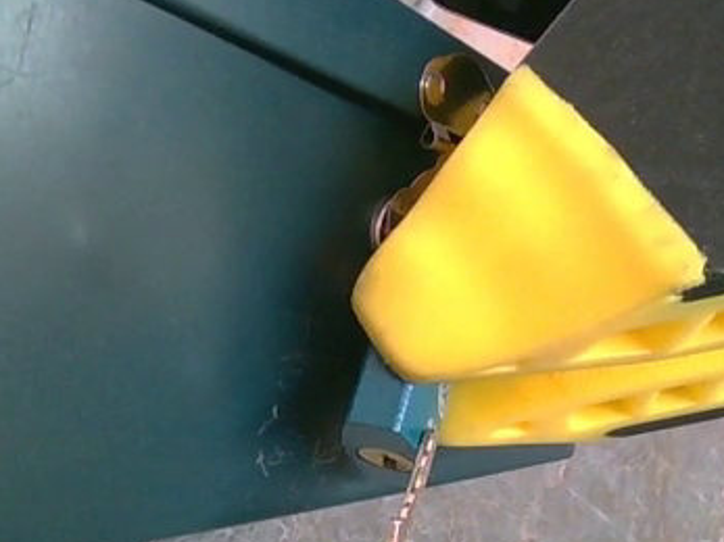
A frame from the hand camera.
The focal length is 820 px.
<question>What's the distance to the surface at x=416, y=238 from the camera position (mm)?</question>
<answer>98</answer>
<question>Is the surface at x=645, y=328 set back farther from the camera than the surface at x=32, y=213? (Y/N)</question>
<answer>Y</answer>
<question>Please determine how far apart the surface at x=664, y=236 and the surface at x=416, y=238 are. Answer in mm.</question>
<answer>28</answer>
<question>What's nearer the camera in this picture, the surface at x=26, y=119 or the surface at x=497, y=276?</question>
<answer>surface at x=26, y=119</answer>
<question>Need depth of the surface at x=664, y=236 from the camera. Answer in mm.</question>
<answer>88</answer>
<question>In this picture, how far from the camera is the surface at x=26, y=203 (mm)?</question>
<answer>74</answer>
<question>Give me the direct distance from the surface at x=26, y=119 to the surface at x=497, y=276. Answer in mm.</question>
<answer>52</answer>
